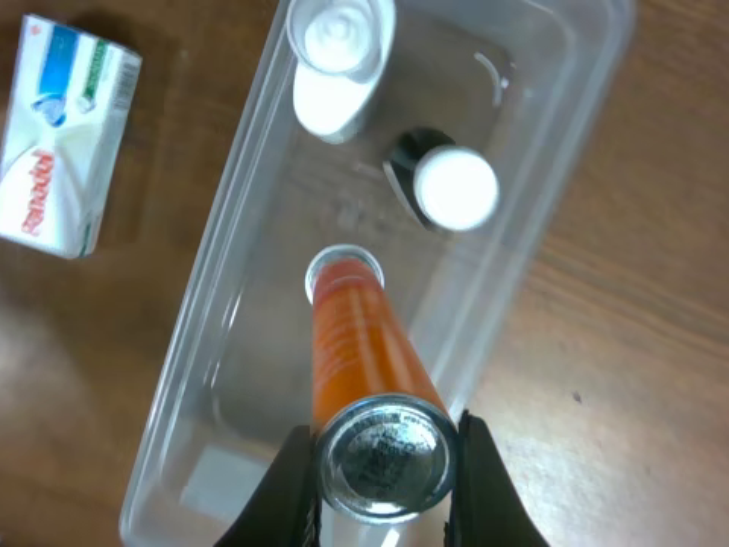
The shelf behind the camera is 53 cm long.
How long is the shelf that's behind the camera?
The shelf behind the camera is 53 cm long.
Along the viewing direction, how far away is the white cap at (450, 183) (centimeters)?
18.7 cm
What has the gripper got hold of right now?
an orange can
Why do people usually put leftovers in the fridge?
Keeping leftovers cold slows the growth of bacteria, so the food stays safe to eat for longer.
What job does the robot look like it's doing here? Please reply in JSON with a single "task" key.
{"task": "moving an orange can into or out of a clear plastic bin"}
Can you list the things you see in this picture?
clear bin, orange can, white-topped containers, small carton, wooden surface, gripper
